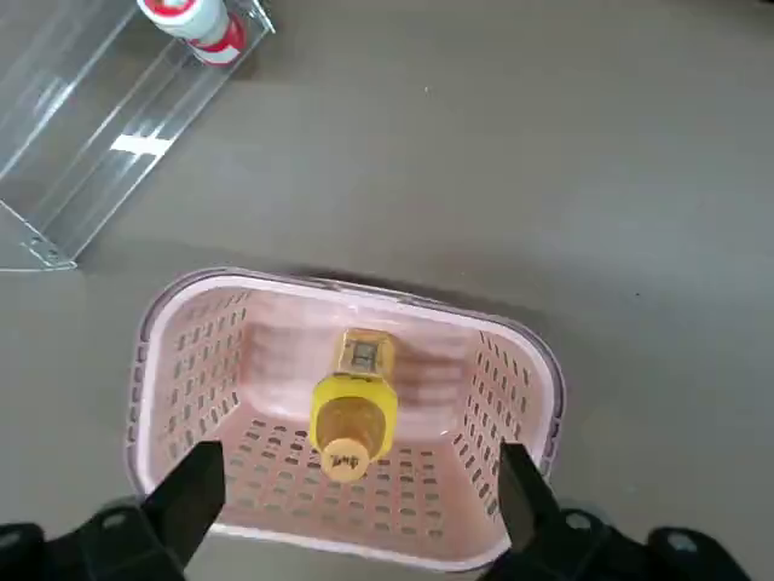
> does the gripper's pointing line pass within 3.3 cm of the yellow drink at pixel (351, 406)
no
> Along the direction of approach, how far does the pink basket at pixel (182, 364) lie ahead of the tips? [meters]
roughly 0.198 m
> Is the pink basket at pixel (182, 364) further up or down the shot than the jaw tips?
up
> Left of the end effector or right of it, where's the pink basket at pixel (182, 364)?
left
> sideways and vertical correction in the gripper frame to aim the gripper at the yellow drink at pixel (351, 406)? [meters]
left by 0.019 m, down by 0.040 m
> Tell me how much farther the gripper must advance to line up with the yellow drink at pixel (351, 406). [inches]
roughly 5.8 in
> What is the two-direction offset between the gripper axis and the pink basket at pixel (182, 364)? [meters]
left by 0.154 m, down by 0.027 m
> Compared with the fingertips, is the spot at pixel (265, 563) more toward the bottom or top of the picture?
bottom
